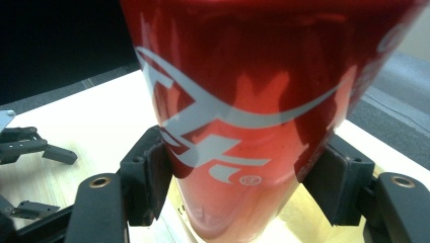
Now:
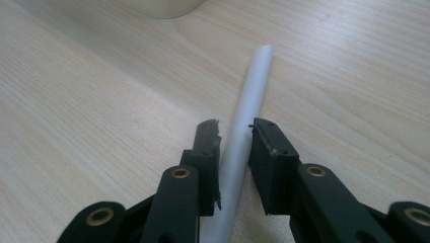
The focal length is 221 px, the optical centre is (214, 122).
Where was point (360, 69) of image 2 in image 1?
out of view
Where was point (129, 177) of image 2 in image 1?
out of view
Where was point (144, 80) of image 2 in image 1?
out of view
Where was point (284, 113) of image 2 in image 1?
out of view
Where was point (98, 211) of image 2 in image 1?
on the gripper
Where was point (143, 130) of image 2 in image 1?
out of view
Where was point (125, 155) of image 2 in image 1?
out of view
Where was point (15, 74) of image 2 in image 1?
out of view
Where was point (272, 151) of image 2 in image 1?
on the gripper
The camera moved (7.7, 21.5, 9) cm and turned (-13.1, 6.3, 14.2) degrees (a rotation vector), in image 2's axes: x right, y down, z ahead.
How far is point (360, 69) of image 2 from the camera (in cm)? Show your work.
Same point in image 1: out of view, so can't triangulate
Estimated depth: about 13.8 cm
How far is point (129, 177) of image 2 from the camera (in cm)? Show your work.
Same point in image 1: out of view, so can't triangulate
Estimated depth: about 10.9 cm
